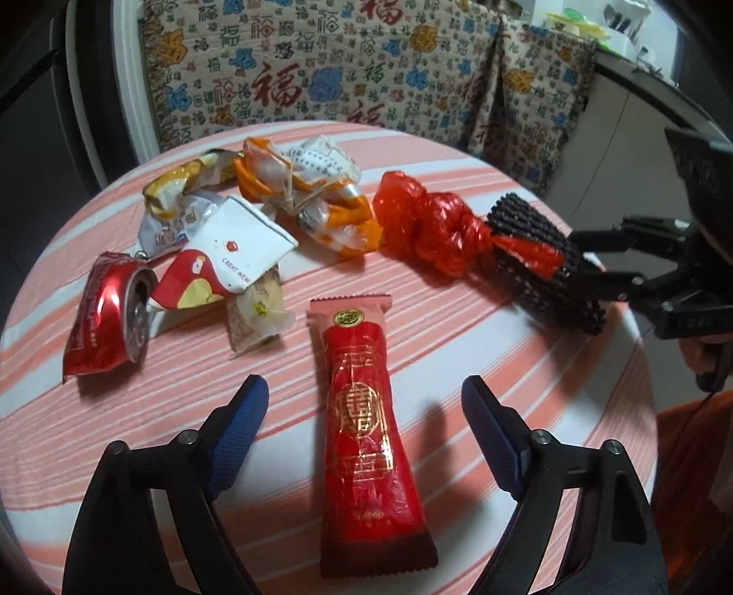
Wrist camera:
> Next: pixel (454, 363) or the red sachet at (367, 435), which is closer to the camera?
the red sachet at (367, 435)
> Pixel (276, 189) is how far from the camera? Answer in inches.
6.2 inches
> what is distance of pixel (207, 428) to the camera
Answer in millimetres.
73 millimetres
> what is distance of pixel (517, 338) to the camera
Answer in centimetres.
16.2 centimetres
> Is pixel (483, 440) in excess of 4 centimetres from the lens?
yes
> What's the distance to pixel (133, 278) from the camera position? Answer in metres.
0.106 metres
